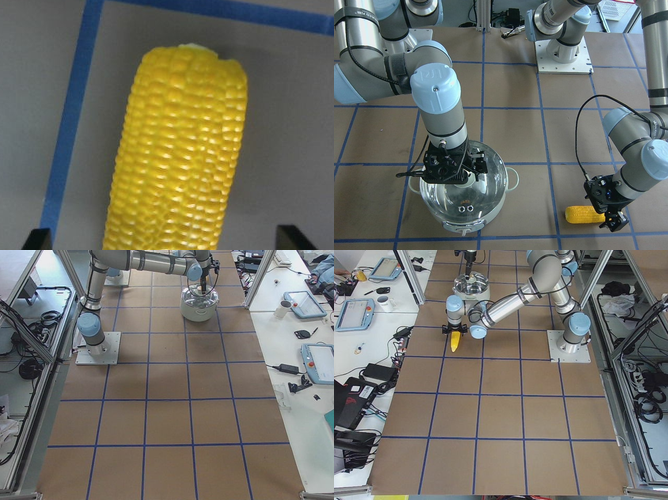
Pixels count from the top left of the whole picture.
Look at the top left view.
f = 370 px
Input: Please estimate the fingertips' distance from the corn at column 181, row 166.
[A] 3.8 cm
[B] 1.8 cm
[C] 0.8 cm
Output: [A]
